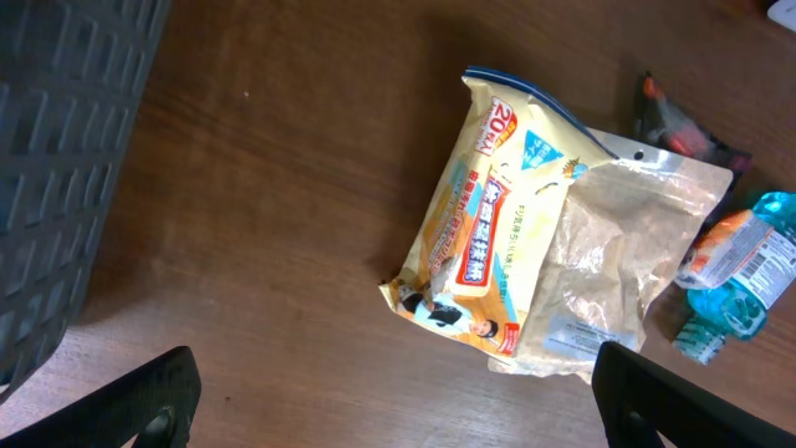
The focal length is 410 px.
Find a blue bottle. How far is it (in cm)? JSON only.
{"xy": [736, 274], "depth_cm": 36.7}
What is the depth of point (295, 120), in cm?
31.6
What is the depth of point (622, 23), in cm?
34.7
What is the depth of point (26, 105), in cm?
16.7
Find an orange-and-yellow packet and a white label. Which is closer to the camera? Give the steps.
Orange-and-yellow packet: pixel (460, 291), depth ≈ 29.9 cm
White label: pixel (576, 337), depth ≈ 35.0 cm
Depths: 29.9 < 35.0
Closer to the camera: orange-and-yellow packet
